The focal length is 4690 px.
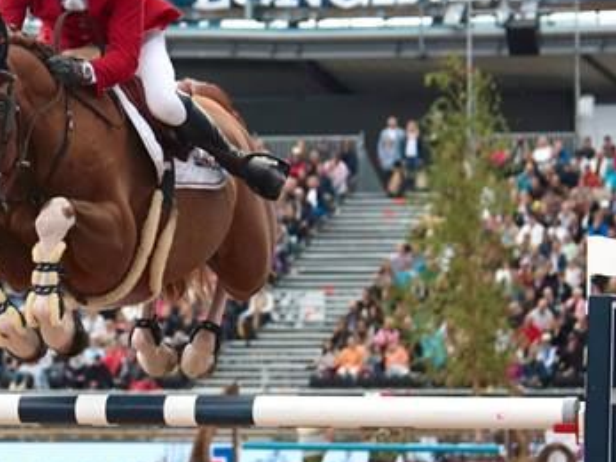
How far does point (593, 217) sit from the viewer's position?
193 feet

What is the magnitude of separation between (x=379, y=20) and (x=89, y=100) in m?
59.3

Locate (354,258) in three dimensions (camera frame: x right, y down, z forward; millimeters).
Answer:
(618, 369, 62930)

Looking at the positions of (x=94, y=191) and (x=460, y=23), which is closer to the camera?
(x=94, y=191)

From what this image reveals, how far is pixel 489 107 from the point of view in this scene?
6000 centimetres

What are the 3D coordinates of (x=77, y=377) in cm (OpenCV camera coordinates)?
(-266, 169, 5407)

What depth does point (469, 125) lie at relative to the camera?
183 ft

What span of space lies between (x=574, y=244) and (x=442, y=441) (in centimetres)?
698

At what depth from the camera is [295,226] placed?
63121 millimetres

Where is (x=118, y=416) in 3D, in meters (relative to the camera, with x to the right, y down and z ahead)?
(-0.57, 0.56, 14.12)

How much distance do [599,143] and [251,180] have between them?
5190 centimetres

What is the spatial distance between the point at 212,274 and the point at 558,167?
45210mm

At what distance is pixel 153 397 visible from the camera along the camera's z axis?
14.5 metres

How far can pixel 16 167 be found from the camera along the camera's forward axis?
14487 millimetres

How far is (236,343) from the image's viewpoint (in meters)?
59.4

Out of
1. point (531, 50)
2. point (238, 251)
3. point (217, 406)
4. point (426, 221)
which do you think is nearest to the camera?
point (217, 406)

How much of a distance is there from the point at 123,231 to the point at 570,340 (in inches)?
1552

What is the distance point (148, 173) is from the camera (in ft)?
51.9

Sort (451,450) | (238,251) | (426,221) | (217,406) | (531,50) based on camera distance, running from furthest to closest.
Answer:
(531,50) → (426,221) → (451,450) → (238,251) → (217,406)

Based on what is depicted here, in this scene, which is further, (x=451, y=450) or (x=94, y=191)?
(x=451, y=450)

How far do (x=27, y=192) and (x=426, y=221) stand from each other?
42630mm

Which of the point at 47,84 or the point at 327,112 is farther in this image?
the point at 327,112

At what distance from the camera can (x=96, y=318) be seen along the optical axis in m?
58.3
